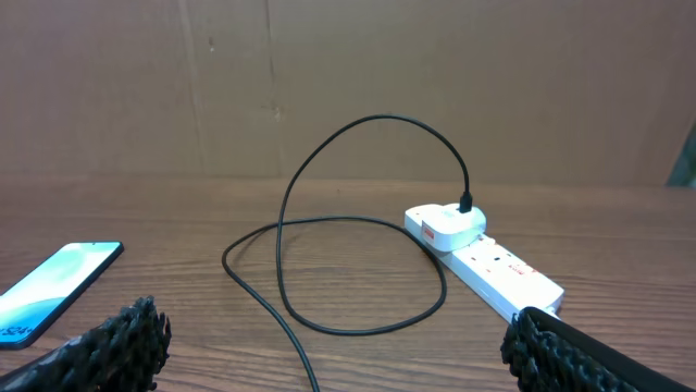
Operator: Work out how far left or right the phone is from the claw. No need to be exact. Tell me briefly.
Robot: About 315mm to the left, I think.
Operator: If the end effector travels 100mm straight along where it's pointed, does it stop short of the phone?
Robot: yes
